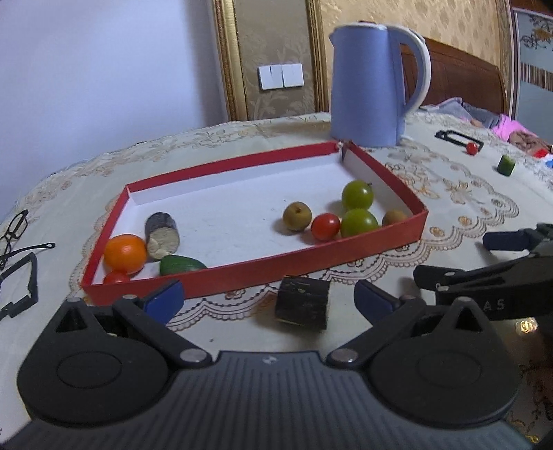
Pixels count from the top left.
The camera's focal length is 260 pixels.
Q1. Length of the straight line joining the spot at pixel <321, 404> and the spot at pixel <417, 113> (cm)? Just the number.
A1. 84.8

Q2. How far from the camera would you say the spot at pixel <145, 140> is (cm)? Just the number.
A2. 84.9

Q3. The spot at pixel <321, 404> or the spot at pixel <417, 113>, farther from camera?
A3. spot at pixel <417, 113>

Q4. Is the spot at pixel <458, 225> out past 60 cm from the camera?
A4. no

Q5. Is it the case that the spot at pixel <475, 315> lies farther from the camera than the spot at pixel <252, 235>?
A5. no

